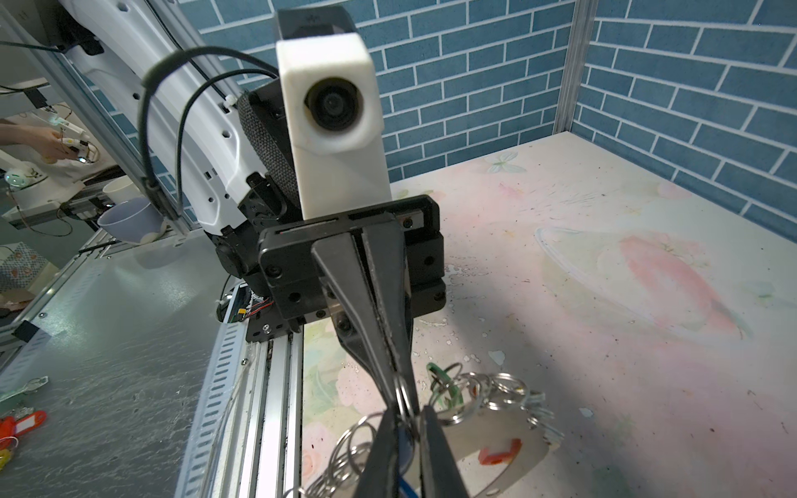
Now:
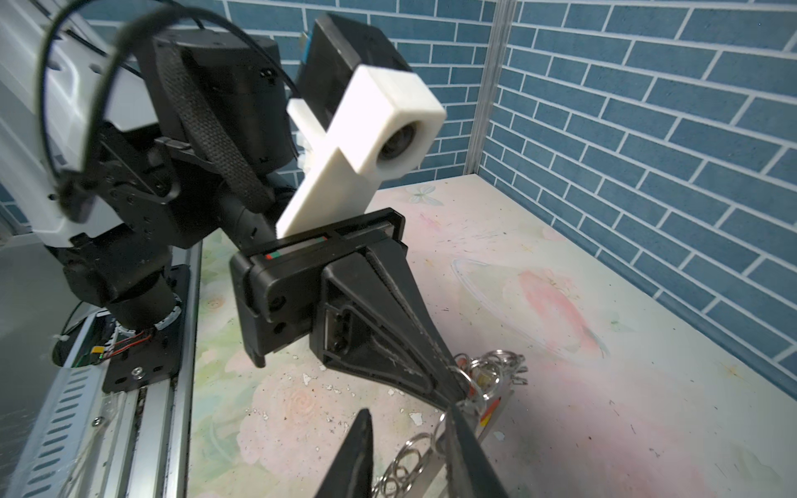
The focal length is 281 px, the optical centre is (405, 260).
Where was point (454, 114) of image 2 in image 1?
[538, 66]
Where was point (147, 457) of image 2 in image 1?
[276, 391]
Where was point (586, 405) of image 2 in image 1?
[709, 391]
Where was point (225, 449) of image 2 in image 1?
[327, 391]
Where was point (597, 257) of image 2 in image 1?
[744, 214]
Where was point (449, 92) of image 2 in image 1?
[531, 42]
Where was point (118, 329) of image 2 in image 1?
[253, 296]
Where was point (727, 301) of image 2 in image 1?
out of view
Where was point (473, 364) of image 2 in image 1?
moved
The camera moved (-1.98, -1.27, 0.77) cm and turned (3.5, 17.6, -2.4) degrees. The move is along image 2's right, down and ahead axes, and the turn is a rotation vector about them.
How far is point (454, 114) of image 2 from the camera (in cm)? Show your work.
Same point in image 1: (538, 66)
Lens distortion: small, but non-square pixels can throw off triangulation
Estimated depth ≈ 77.1 cm
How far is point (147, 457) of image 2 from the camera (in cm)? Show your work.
Same point in image 1: (276, 391)
Lens distortion: small, but non-square pixels can throw off triangulation
Estimated depth ≈ 27.9 cm
